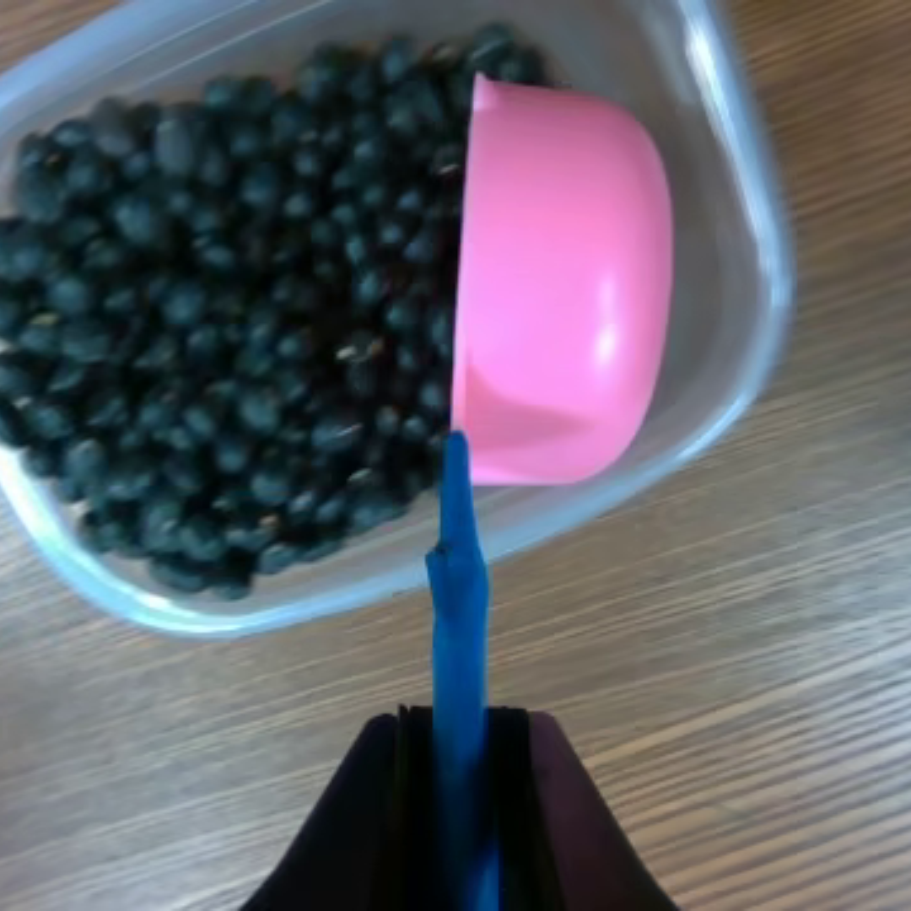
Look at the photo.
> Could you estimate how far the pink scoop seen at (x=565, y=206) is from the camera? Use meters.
I'd say 0.127 m.
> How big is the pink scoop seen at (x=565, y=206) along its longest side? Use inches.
Around 2.5 in, longest side.
